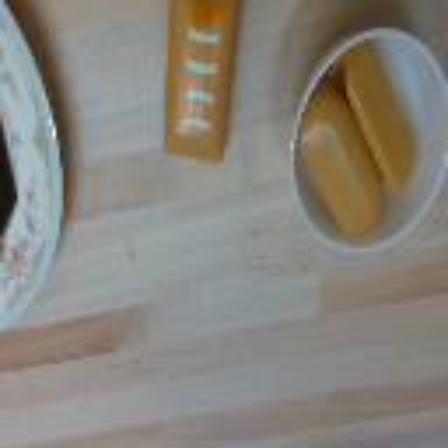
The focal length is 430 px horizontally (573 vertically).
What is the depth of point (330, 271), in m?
0.367
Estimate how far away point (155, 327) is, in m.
0.388
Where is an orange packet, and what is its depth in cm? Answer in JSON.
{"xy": [201, 78], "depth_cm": 29.9}
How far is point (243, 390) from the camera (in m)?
0.407
